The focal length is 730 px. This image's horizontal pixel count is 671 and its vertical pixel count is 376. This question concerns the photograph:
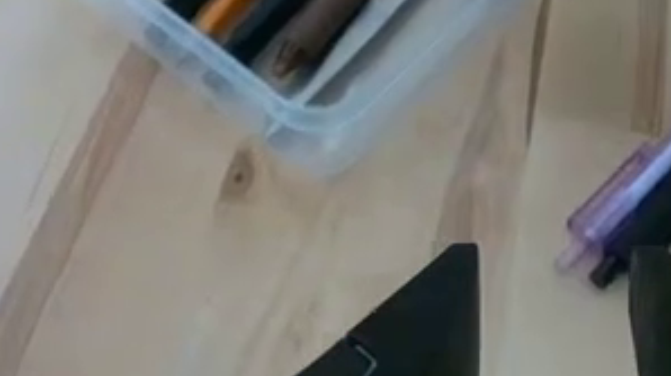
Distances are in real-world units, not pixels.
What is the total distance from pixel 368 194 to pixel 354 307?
3.5 cm

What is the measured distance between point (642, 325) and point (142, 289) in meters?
0.156

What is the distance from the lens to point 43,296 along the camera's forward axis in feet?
0.715

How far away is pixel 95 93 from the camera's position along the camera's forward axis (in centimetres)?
24.6

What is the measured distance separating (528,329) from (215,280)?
3.52 inches

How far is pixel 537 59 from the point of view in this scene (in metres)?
0.245

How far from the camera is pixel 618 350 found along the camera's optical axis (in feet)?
0.656

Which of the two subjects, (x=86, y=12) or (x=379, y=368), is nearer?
(x=379, y=368)

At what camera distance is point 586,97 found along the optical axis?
237 mm

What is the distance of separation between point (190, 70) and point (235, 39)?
1.9 cm

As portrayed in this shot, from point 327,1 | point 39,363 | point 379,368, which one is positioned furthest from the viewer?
point 327,1

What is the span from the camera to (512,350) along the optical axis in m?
0.202

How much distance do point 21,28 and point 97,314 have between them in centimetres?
10.3

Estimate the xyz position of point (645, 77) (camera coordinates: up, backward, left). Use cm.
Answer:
(3.9, -23.9, -10.8)

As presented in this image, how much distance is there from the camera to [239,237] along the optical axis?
222 mm

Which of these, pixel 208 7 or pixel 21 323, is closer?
pixel 21 323

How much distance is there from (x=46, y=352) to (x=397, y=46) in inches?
5.40

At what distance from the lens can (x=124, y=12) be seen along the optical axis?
0.852ft

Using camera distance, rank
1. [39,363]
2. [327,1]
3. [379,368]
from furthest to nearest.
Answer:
[327,1] → [39,363] → [379,368]

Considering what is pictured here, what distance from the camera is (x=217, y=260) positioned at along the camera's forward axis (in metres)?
0.220

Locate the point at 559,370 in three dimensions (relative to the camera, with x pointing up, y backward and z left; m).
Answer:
(-0.051, -0.199, -0.063)

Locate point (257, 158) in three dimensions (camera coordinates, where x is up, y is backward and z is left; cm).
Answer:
(0.9, -23.3, 2.2)
